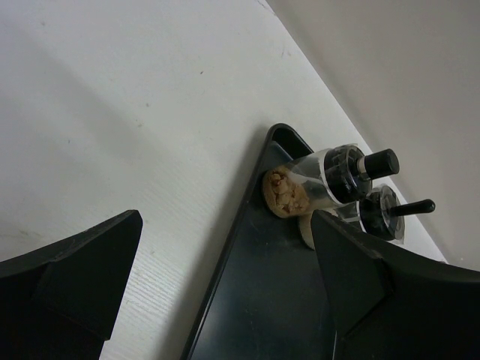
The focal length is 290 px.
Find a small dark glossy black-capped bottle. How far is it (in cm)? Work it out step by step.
Location: (331, 178)
Opposite edges: (265, 200), (396, 157)
Apparent size = sqrt((396 - 265)**2 + (200 - 157)**2) = 138 px
Actual size ~ 14.0 cm
Distance = focal length * actual size / apparent size = 290 * 14.0 / 138 = 29.4 cm
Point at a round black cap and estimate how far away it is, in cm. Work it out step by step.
Location: (382, 164)
Opposite edges: (365, 168), (397, 160)
Apparent size = sqrt((397 - 365)**2 + (168 - 160)**2) = 33 px
Actual size ~ 2.8 cm
Distance = focal length * actual size / apparent size = 290 * 2.8 / 33 = 24.6 cm
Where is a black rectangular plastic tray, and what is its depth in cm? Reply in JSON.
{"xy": [264, 310], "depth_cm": 30.2}
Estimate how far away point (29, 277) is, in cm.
7.3
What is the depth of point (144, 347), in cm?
21.5
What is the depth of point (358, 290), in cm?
9.2
